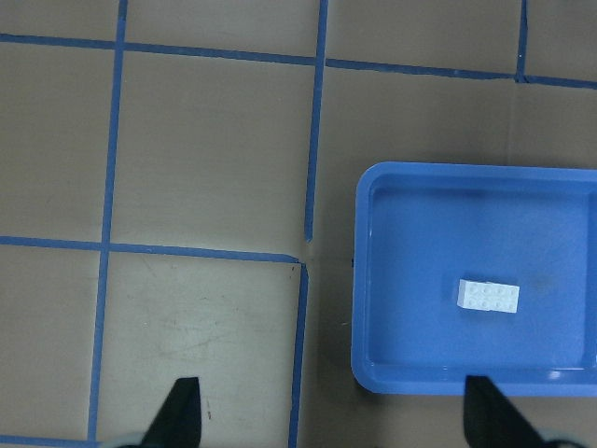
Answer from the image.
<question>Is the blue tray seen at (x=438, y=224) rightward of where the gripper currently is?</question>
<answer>Yes</answer>
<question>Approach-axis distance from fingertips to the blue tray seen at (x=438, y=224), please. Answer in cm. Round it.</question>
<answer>37</answer>
